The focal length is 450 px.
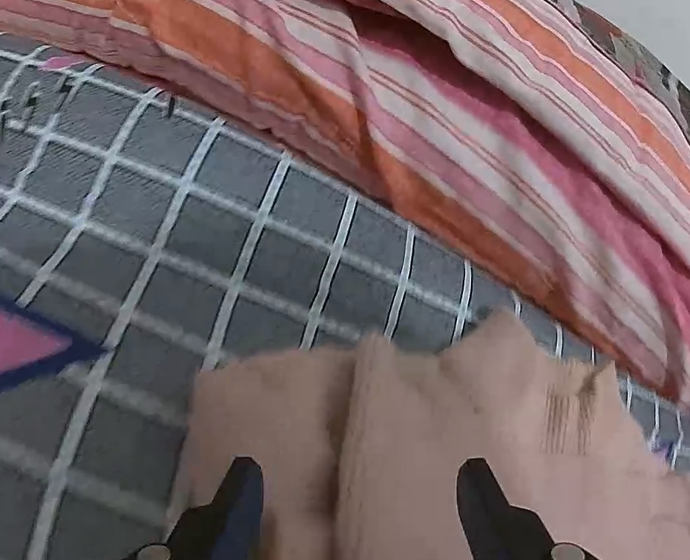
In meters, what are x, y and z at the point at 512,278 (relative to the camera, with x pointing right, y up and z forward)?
(0.119, 0.003, 0.308)

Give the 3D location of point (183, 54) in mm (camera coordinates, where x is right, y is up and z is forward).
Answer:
(-102, 147, 253)

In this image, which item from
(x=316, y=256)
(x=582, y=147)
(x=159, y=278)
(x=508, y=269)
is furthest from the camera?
(x=508, y=269)

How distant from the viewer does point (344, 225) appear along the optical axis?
24.2 cm

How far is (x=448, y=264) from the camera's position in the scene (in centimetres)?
26.6

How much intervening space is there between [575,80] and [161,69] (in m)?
0.269

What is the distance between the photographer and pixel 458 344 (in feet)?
0.805

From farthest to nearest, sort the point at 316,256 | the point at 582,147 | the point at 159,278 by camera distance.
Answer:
the point at 582,147
the point at 316,256
the point at 159,278

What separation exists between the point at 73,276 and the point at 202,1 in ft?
0.622

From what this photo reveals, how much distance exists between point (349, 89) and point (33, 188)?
0.600 feet

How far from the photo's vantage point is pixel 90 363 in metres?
0.151

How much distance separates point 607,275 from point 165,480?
307mm

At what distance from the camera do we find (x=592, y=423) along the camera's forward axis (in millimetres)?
255

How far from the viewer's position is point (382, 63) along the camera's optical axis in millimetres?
257

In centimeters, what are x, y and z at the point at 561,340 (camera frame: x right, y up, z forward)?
(14.8, -3.8, 28.4)

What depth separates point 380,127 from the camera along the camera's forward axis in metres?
0.265

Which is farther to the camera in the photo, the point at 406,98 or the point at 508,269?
the point at 508,269

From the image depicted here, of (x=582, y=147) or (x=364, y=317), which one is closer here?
(x=364, y=317)

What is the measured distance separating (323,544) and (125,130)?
0.689ft

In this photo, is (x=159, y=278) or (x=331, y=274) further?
(x=331, y=274)

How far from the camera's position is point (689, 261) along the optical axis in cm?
27.7

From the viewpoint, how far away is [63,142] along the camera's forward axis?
194 millimetres

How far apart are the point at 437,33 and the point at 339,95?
0.228 feet
